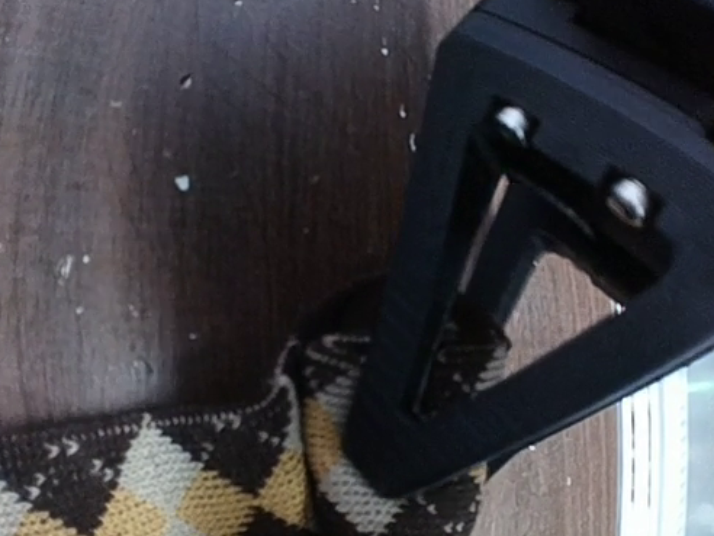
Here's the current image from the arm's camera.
[request] I want to know how far the socks at (95, 520) is from the camera. In cm, please. Leave out the unit.
[reply] 6.1
[request] What is the depth value of the spot at pixel (280, 286)? In cm, please. Leave out the unit.
[reply] 10.0
[request] How far is the spot at pixel (260, 183) from where the picture was taken? In cm, please. Leave out the unit.
[reply] 10.1
